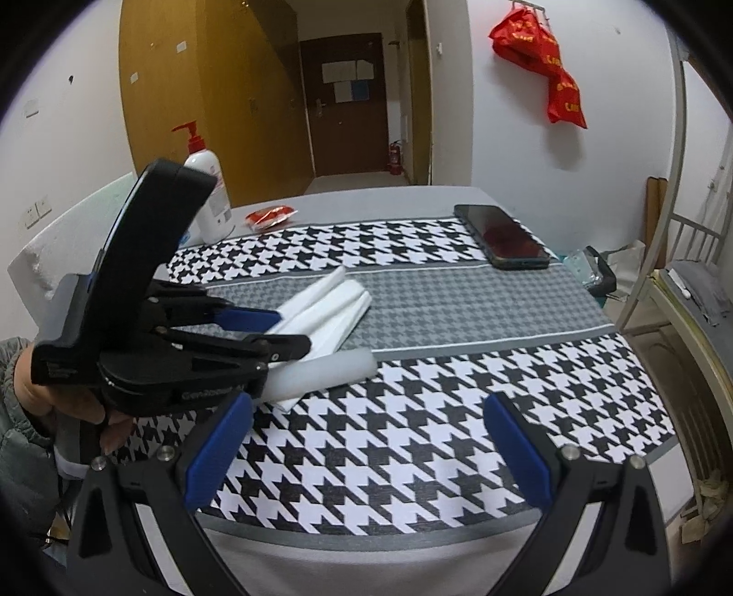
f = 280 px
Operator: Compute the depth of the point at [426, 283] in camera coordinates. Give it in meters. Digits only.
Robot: 0.26
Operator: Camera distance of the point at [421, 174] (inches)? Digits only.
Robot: 99
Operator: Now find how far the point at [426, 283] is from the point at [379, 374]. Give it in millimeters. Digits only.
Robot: 112
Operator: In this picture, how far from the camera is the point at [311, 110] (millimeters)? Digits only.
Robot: 2912
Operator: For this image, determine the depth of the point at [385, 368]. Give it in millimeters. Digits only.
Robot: 190
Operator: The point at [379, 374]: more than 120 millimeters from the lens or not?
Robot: yes
